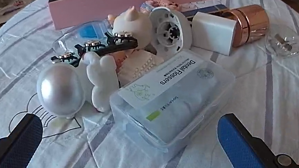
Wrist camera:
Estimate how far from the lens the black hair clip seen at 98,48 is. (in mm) Roughly 190mm.
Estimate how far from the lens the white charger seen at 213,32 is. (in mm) Roughly 224mm.
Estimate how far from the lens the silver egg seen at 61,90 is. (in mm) Roughly 160mm.
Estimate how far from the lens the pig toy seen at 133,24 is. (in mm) Roughly 202mm.
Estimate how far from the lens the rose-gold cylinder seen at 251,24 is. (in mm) Roughly 218mm.
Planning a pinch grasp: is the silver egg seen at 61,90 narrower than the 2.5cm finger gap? No
